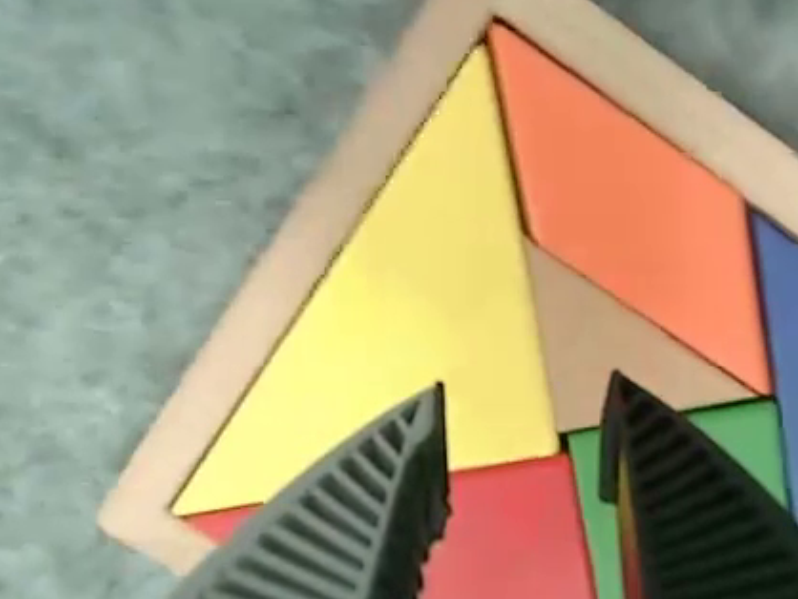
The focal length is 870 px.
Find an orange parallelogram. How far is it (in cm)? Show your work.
Pixel: (636, 201)
Endpoints: (588, 277), (677, 150)
Span in the image = √((677 − 588)² + (277 − 150)²) = 155 px
Actual span ≈ 2.4 cm
Distance from the camera = focal length × actual span / span in the image = 870 × 2.4 / 155 = 13.5 cm
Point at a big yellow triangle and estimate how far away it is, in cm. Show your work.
Pixel: (398, 306)
Endpoints: (323, 277), (557, 432)
Span in the image = √((557 − 323)² + (432 − 277)²) = 281 px
Actual span ≈ 4.6 cm
Distance from the camera = focal length × actual span / span in the image = 870 × 4.6 / 281 = 14.2 cm
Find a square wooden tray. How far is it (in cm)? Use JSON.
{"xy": [768, 176], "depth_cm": 13.6}
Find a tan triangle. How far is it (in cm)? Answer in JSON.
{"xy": [602, 346], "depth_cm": 14.2}
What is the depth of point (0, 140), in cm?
14.1
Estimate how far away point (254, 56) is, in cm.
13.4
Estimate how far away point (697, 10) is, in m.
0.13
